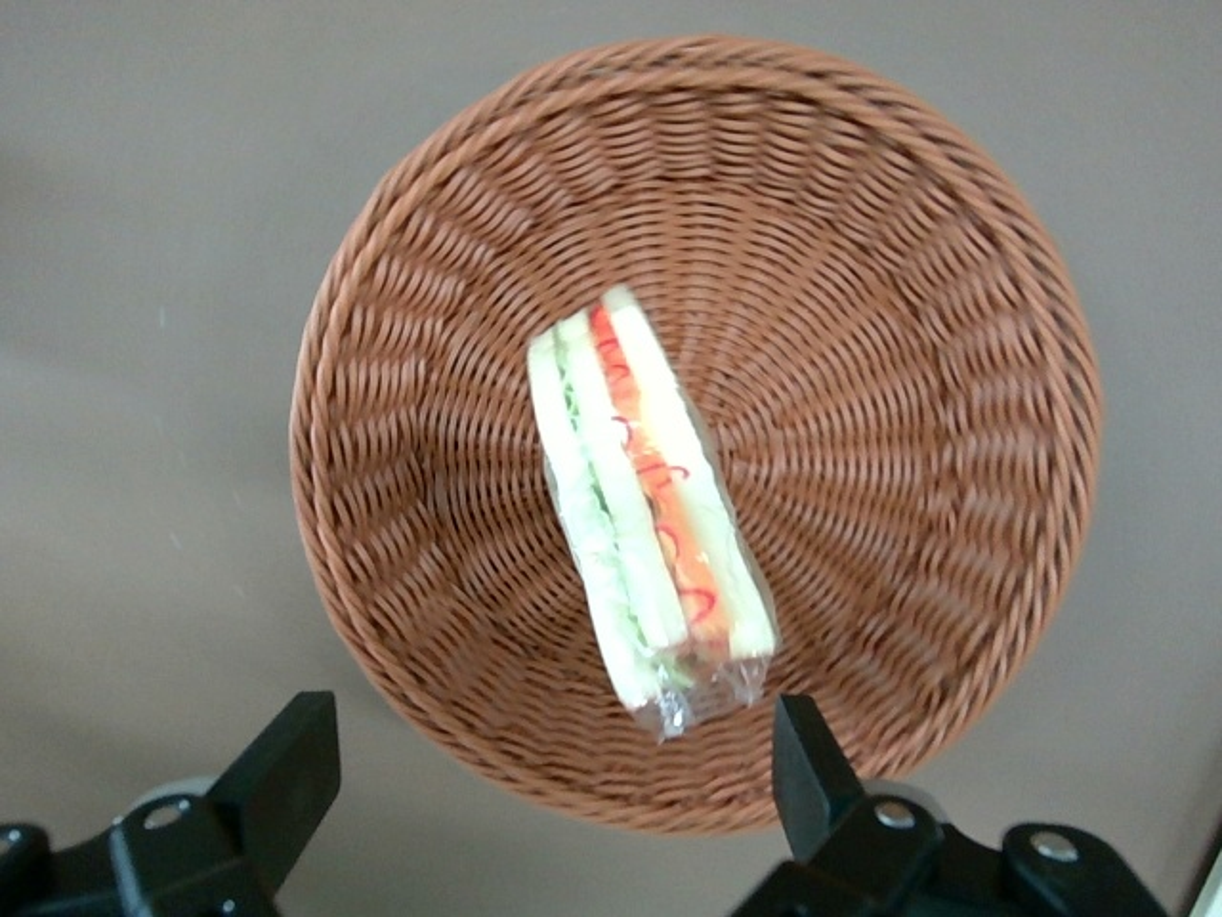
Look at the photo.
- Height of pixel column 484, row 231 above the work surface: 2.3 centimetres.
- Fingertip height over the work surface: 16.9 centimetres.
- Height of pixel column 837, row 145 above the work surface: 3.9 centimetres.
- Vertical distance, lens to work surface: 32.2 centimetres.
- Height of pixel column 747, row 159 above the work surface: 2.3 centimetres.
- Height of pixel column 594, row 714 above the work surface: 2.7 centimetres.
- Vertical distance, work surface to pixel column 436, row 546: 1.9 centimetres.
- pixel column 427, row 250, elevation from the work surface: 3.4 centimetres.
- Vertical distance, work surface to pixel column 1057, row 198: 0.0 centimetres.
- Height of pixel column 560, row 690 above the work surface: 2.3 centimetres.
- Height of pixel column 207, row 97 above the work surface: 0.0 centimetres.
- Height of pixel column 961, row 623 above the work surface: 4.5 centimetres.
